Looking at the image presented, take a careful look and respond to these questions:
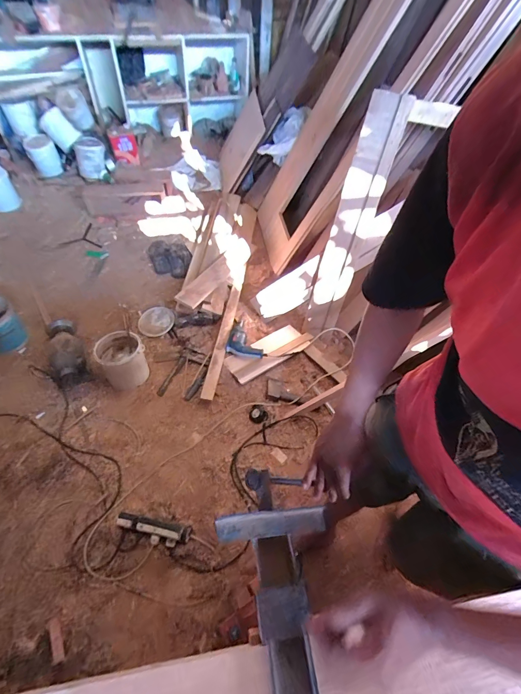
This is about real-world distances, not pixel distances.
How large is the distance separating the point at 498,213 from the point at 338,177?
5.932ft

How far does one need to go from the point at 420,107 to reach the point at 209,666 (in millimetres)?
1650

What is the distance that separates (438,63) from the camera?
1.350 metres

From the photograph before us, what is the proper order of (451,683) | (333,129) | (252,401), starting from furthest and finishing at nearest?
(333,129)
(252,401)
(451,683)

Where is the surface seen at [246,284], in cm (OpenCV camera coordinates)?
(-8.4, -38.6, 208.3)

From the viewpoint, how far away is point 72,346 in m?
1.534

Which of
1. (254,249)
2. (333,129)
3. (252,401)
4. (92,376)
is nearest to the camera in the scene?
(252,401)

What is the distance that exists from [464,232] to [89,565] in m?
1.448

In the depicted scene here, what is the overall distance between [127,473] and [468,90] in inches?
81.88

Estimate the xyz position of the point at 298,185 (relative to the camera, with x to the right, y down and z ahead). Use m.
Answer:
(0.254, -1.084, 2.266)

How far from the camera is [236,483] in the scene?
130.8 centimetres

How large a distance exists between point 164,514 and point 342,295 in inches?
48.90

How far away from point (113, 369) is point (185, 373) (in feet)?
1.043

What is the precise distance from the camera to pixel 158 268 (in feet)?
7.341

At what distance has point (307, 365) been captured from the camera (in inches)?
66.70

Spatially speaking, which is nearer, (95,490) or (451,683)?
(451,683)

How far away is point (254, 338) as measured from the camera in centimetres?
184.3

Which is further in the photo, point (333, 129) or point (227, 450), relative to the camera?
point (333, 129)

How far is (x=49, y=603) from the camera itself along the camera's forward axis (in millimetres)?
1104

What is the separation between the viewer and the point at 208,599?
1.129 m

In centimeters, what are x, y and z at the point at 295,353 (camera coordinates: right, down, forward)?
(17.7, 3.5, 171.7)

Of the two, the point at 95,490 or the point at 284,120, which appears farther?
the point at 284,120

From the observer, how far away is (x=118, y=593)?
44.40 inches
